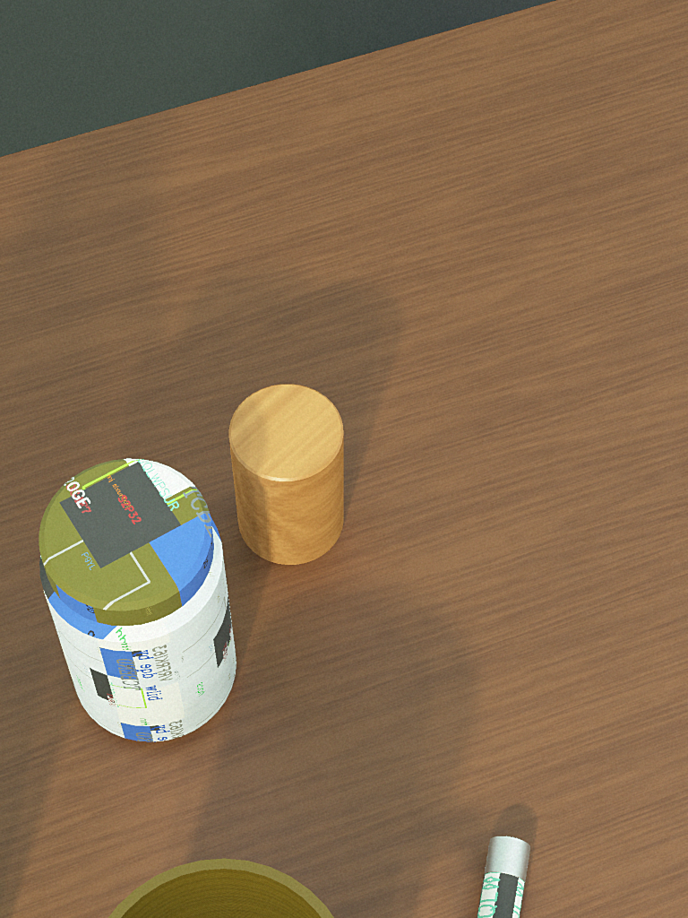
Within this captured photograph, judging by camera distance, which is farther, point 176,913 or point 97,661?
point 97,661

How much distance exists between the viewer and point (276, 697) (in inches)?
26.14

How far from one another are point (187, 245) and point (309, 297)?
0.059 meters

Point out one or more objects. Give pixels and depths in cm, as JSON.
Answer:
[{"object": "jar", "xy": [139, 598], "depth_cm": 56.2}]

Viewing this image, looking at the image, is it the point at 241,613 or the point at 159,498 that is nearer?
the point at 159,498

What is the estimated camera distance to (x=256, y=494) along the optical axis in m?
0.650

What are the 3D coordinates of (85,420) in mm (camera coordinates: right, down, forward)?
(-104, -15, 725)

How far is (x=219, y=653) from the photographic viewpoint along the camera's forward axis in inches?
24.50

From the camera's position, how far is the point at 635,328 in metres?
0.748

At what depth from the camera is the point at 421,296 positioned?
2.482 feet

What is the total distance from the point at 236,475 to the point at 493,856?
0.163 m

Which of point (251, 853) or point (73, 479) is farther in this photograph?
point (251, 853)

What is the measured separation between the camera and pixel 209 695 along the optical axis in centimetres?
63.7

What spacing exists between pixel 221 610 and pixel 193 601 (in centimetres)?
2.6

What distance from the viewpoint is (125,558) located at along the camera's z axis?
569 mm

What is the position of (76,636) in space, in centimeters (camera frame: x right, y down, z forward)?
(-8.7, 5.8, 58.5)

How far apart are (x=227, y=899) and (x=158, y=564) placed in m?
0.105

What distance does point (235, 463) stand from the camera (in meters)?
0.647
